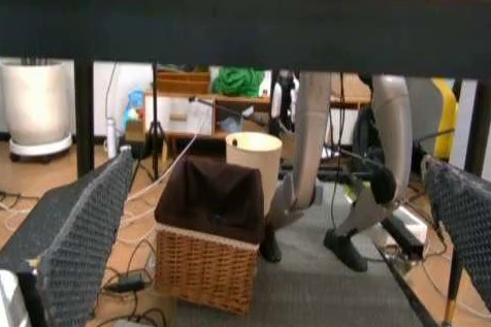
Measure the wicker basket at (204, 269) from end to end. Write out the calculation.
Real span ≈ 28.2 cm
Opposite edges: (157, 258), (252, 280)
Span in pixels = √((252 − 157)² + (280 − 258)²) = 98 px
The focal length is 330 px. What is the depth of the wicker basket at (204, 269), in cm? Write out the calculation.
Depth = focal length × real span ÷ span in pixels = 330 × 28.2 ÷ 98 = 95.0 cm
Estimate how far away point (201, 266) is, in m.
0.976
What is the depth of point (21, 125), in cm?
214.2
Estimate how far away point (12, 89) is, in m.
2.090
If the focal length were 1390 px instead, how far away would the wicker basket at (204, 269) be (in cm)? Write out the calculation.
Depth = focal length × real span ÷ span in pixels = 1390 × 28.2 ÷ 98 = 400.0 cm
